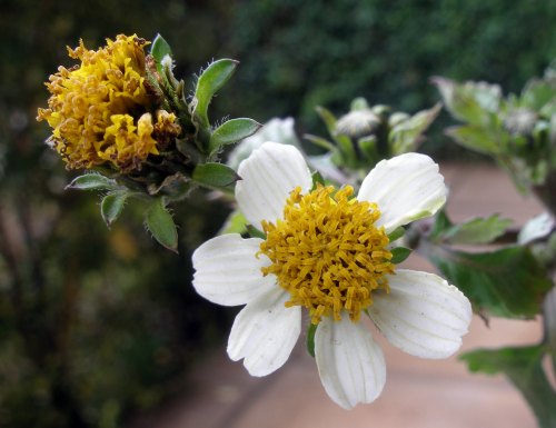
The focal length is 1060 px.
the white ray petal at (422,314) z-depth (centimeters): 10
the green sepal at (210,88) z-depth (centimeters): 10
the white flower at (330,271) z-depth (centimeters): 10
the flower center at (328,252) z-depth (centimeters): 10
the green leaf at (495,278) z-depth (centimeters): 13
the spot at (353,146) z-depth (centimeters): 13
